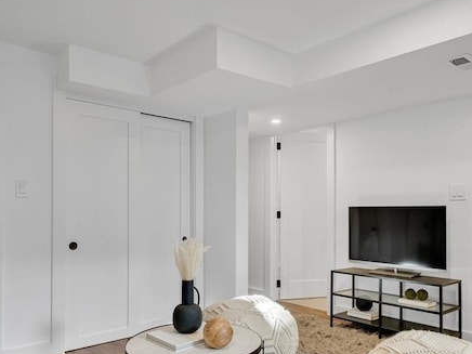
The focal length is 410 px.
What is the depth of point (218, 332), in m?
2.113
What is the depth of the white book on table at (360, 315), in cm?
384.8
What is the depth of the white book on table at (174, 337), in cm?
222.1
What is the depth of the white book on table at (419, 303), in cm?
343.6
